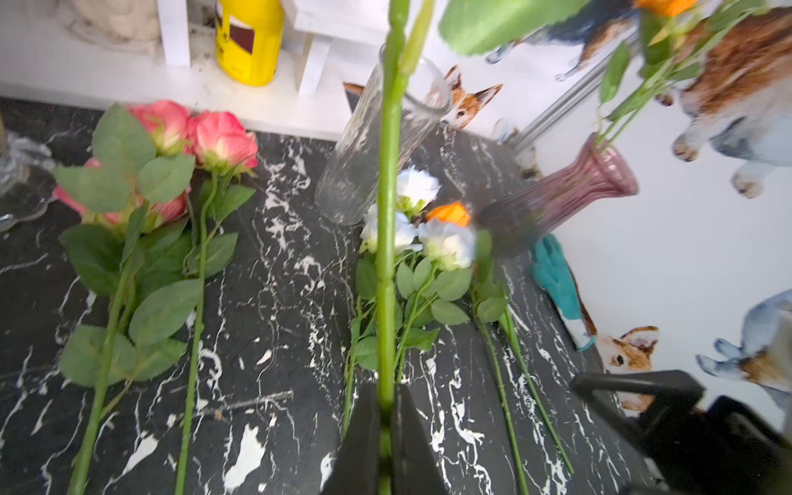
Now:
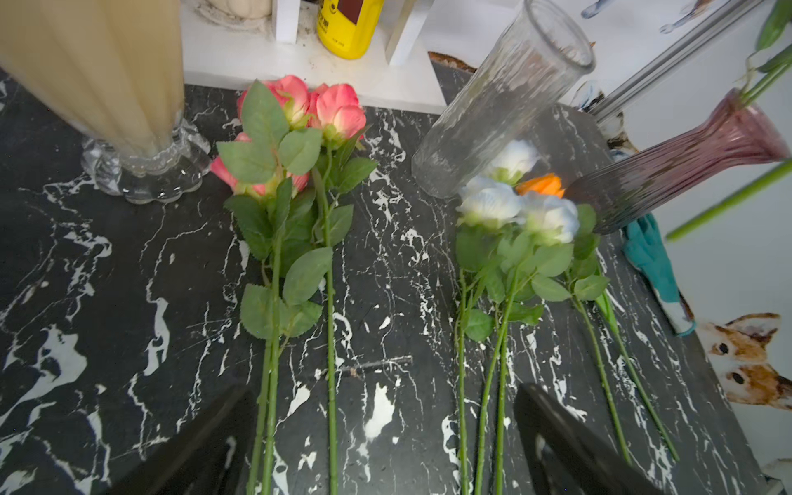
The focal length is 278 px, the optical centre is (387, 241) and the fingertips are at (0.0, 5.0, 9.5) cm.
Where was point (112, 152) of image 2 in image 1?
out of view
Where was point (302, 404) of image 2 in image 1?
[146, 458]
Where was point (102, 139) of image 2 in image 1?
out of view
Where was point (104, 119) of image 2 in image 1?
out of view
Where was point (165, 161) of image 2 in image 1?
out of view
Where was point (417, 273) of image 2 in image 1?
[309, 302]
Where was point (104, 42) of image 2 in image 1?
out of view
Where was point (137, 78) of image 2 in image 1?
out of view
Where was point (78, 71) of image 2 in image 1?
out of view
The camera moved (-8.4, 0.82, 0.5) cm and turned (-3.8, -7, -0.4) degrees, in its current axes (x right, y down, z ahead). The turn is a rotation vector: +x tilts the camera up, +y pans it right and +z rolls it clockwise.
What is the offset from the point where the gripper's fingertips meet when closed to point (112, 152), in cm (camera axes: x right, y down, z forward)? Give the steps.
Match in image 1: out of view, so can't triangulate
Estimated depth ≈ 21.3 cm
Right of the camera ≈ -21.2 cm
Down from the camera ≈ -6.4 cm
From the fingertips = (right, down, depth) - fingertips = (-21.2, -6.4, 21.3) - (0.0, 5.0, 9.5) = (-21.2, -11.4, 11.8) cm
If I closed now, would that point be between the fingertips? no
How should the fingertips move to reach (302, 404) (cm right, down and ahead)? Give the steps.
Match in image 1: (146, 458)
Lens distortion: small
Without the rotation = (146, 458) rotated by (3.8, 7, 0.4) degrees = (208, 411)
Shift in x = 208 - 302 = -94 px
Pixels from centre = 208 - 387 = -179 px
Depth = (focal length * move right - pixels from centre * move ahead) / shift = (278 * (-8.4) - (-179) * 0.5) / (-94) = (-2335.2 - (-89.5)) / (-94) = -2245.7 / (-94) = 23.9 cm
Right of the camera ≈ -7.3 cm
Down from the camera ≈ 13.2 cm
From the fingertips = (right, down, depth) - fingertips = (-7.3, 13.2, 23.9) - (0.0, 5.0, 9.5) = (-7.3, 8.2, 14.4) cm
If I closed now, would that point be between the fingertips? no
